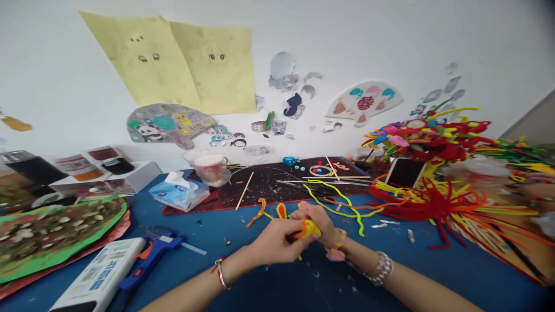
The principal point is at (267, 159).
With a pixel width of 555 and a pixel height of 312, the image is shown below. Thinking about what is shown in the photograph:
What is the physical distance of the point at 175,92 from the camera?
459 mm

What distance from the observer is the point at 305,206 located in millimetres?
245

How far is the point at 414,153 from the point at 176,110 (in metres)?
0.826

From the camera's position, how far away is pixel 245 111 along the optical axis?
0.528 metres

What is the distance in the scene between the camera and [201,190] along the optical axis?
16.03 inches

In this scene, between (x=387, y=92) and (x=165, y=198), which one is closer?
(x=165, y=198)

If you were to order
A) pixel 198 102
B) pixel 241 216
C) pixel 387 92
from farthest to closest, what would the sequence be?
pixel 387 92 → pixel 198 102 → pixel 241 216

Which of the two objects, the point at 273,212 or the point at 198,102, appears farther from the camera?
the point at 198,102

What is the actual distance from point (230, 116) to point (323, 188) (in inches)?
19.46

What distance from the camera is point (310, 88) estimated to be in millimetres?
507

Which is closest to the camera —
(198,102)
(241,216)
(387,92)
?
(241,216)

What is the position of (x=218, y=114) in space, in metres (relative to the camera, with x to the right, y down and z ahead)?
(-0.185, -0.229, 0.522)

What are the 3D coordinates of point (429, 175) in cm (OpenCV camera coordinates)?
(65.8, 8.5, 55.5)

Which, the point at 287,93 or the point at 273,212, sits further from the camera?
the point at 287,93

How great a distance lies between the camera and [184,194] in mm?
378

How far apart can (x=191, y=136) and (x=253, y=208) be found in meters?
0.448

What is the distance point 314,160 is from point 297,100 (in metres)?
0.348

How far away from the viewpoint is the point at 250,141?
0.609 metres

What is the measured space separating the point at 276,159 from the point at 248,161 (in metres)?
0.141

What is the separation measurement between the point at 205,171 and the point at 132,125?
1.258 ft

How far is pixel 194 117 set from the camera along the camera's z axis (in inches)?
20.15

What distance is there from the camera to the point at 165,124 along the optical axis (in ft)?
1.698

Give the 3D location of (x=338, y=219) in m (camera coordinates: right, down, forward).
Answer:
(0.186, 0.208, 0.359)
